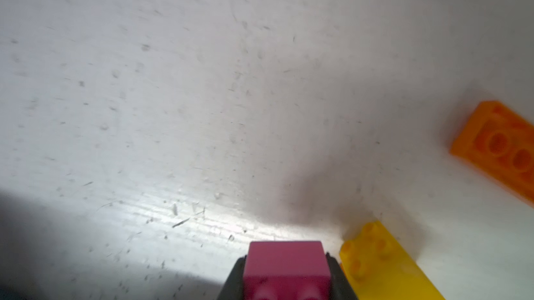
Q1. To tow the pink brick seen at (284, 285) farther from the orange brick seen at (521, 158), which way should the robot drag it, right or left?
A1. Left

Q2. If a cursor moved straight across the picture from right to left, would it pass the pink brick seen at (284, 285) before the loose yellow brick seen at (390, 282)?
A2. No

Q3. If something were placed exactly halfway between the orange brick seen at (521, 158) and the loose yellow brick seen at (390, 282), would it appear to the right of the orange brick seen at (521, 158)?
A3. No

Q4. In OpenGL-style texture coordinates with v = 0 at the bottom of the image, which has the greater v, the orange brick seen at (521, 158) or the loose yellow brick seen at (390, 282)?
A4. The orange brick

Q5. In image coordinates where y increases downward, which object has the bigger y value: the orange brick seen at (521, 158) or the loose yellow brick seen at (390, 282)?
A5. The loose yellow brick

